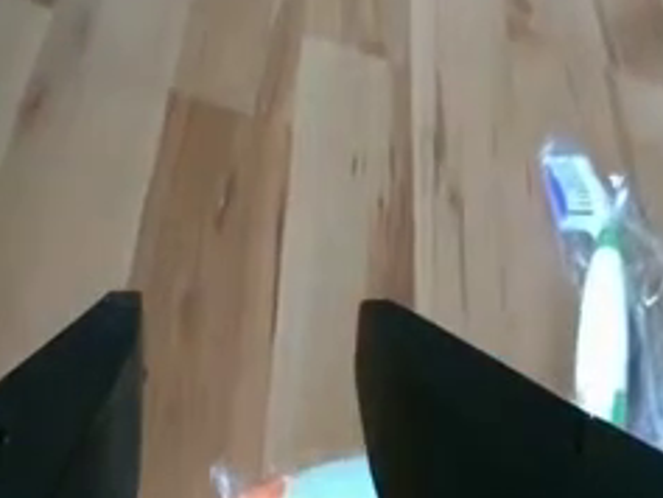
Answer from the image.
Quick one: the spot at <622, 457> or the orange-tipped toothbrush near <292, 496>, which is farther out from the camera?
the orange-tipped toothbrush near <292, 496>
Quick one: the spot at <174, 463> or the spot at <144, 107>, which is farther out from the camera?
the spot at <144, 107>
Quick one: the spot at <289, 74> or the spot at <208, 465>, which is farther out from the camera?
the spot at <289, 74>
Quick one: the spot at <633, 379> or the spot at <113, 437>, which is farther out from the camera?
the spot at <633, 379>
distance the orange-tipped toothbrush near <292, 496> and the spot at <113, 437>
16.8 centimeters
